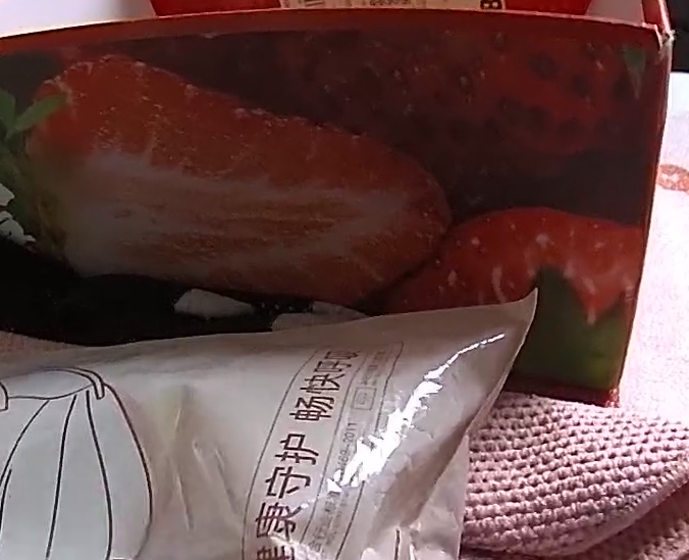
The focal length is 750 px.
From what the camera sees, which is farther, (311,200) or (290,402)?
(311,200)

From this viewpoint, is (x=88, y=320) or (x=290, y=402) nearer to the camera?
(x=290, y=402)

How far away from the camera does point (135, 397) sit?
0.20m

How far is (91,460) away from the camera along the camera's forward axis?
0.18m

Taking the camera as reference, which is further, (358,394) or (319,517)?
(358,394)

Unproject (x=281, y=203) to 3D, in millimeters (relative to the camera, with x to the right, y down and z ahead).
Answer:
(-20, -25, 245)

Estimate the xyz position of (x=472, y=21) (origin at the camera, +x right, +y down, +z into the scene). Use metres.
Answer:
(0.033, -0.067, 0.188)

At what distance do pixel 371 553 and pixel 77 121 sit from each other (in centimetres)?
17.5

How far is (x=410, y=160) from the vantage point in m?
0.22

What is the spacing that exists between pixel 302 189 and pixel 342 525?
11.4 centimetres

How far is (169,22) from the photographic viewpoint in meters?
0.21

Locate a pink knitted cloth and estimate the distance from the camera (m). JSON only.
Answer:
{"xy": [604, 486], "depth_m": 0.191}

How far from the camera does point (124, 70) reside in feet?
0.76

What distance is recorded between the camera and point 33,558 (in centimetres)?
16.7

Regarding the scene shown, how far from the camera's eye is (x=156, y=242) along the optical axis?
0.27 m

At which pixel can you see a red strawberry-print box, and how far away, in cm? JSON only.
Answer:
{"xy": [300, 162], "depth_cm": 23.3}

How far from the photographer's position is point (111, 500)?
0.17m

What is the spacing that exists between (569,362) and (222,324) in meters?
0.12

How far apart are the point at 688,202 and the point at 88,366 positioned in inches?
11.06
